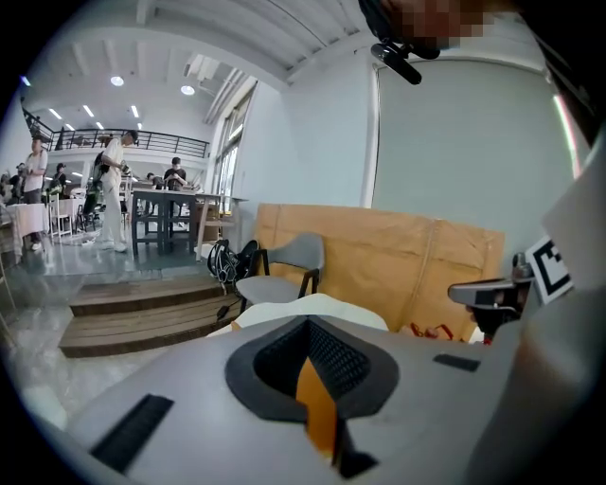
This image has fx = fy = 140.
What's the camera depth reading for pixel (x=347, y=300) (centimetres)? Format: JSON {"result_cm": 91.9}
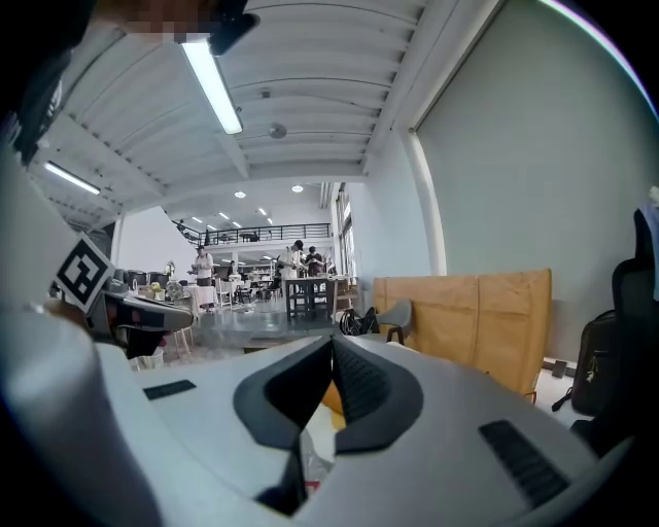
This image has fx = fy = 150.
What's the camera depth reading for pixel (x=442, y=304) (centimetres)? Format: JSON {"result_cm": 97.0}
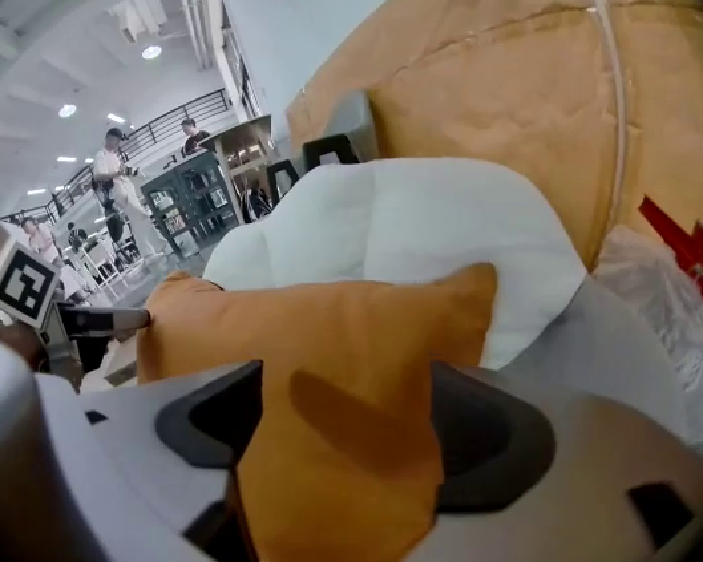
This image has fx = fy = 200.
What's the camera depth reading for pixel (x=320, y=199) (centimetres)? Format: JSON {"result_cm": 27.4}
